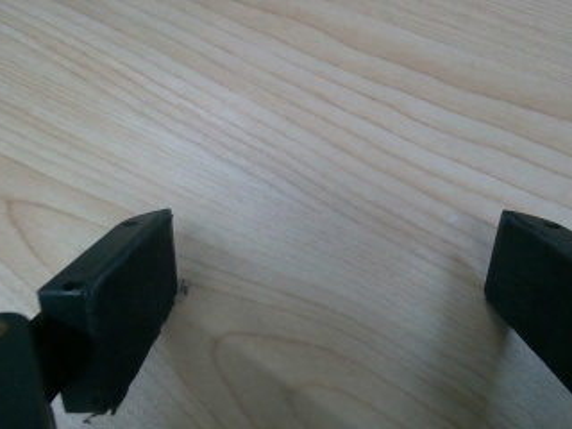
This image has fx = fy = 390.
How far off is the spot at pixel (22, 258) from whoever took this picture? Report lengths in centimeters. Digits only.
10.8

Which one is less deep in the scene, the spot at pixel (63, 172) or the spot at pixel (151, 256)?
spot at pixel (151, 256)

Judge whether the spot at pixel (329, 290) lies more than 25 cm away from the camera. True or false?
false

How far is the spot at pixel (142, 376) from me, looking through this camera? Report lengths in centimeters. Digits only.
9.4

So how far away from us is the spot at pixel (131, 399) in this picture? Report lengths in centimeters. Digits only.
9.1

